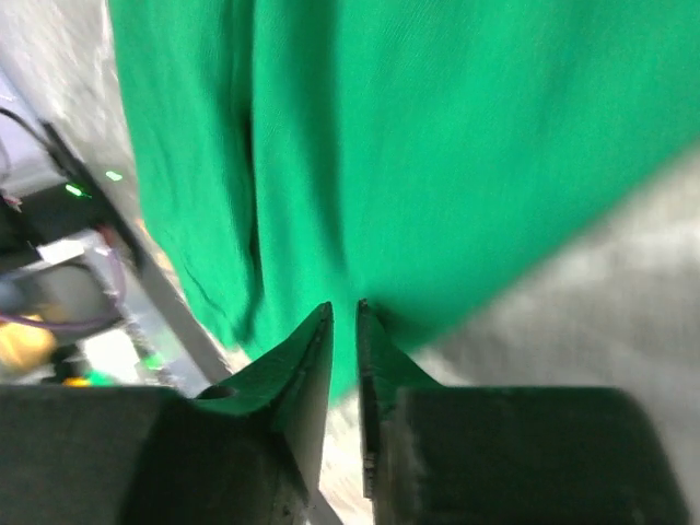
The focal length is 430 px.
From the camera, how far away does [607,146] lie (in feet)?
0.240

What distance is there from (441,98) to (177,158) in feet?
0.512

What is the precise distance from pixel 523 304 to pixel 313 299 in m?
0.090

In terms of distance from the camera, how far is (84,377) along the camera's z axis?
2.301 m

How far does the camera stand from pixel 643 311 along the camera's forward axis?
83mm

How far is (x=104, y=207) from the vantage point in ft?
1.517

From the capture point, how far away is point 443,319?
0.424 ft

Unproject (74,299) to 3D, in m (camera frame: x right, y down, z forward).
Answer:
(-1.619, 0.221, 2.431)

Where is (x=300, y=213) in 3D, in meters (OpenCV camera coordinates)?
(-0.020, -0.016, 0.150)

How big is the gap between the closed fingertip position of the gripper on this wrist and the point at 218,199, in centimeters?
8.1

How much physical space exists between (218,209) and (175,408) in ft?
0.552

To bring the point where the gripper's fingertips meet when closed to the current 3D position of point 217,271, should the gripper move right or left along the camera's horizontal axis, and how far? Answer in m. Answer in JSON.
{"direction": "left", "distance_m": 0.072}

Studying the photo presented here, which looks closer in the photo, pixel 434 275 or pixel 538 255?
pixel 538 255

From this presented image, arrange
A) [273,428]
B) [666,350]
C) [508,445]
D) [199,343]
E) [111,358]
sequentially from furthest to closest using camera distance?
1. [111,358]
2. [199,343]
3. [666,350]
4. [273,428]
5. [508,445]

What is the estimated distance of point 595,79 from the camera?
0.230ft

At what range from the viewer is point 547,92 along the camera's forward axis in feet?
0.255

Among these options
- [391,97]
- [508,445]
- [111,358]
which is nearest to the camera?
[508,445]

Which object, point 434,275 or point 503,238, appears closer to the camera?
point 503,238

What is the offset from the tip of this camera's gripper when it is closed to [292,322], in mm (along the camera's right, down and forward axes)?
(-24, 9, 45)

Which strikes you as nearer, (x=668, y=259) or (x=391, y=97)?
(x=668, y=259)

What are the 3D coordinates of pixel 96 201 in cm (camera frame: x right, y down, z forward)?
(-28.5, -6.4, 46.4)

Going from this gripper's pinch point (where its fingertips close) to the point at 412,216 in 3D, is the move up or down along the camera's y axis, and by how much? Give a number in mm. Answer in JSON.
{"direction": "up", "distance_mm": 31}

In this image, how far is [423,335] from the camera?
140mm

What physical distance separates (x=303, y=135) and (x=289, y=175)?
1.8cm

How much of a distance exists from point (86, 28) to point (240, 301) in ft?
0.596

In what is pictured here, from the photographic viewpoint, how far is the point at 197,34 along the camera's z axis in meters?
0.137
